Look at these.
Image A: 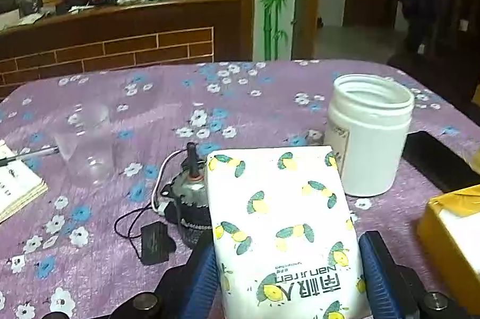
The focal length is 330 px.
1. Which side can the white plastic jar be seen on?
Right
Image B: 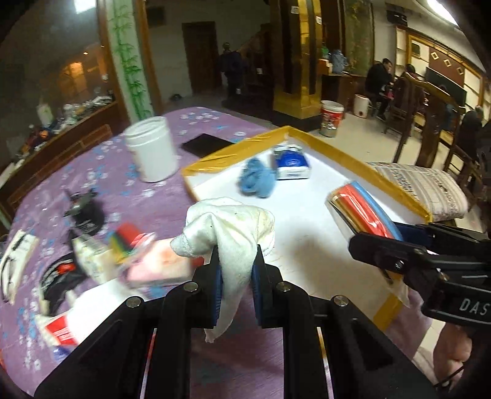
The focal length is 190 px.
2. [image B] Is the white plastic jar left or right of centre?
Left
